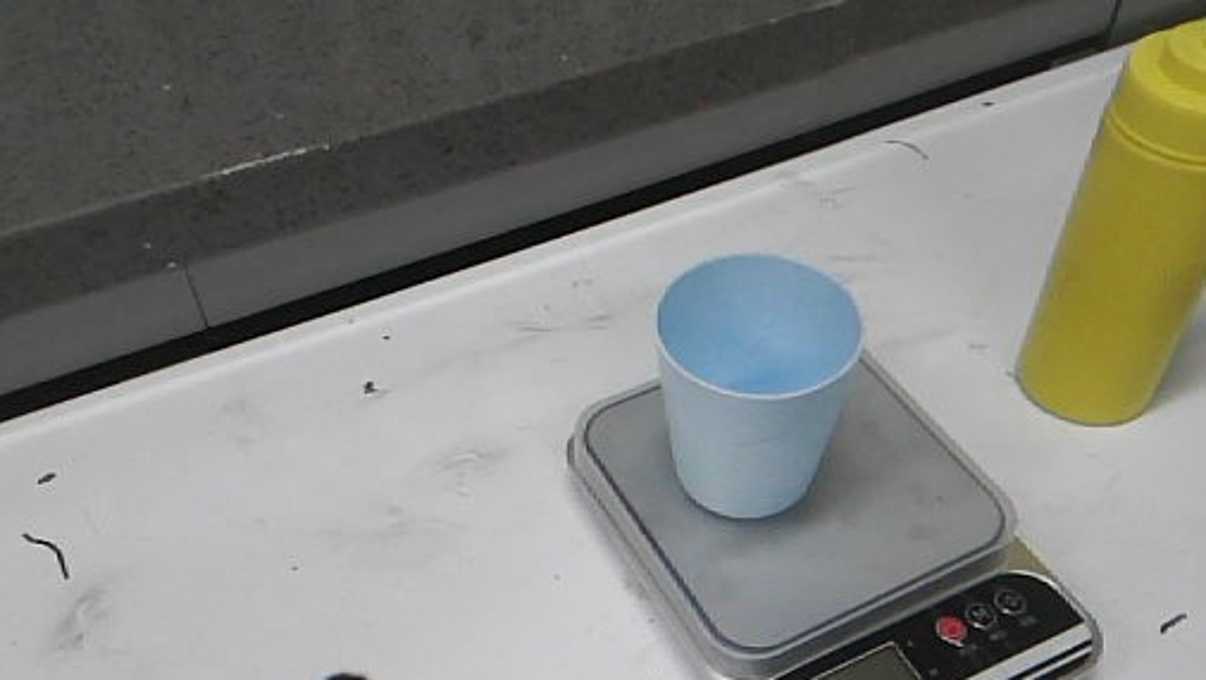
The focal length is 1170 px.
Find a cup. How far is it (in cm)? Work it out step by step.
Position in the image: (759, 332)
Endpoints: (760, 256), (760, 516)
Apparent size = 516 − 256 = 260 px
Physical size ≈ 9.9 cm
Depth = focal length × physical size ÷ apparent size = 1170 × 9.9 ÷ 260 = 44.5 cm
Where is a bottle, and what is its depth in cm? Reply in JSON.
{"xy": [1195, 113], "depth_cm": 42.5}
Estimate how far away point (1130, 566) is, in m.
0.496
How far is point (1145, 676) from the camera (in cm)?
46.2
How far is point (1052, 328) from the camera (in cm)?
52.9
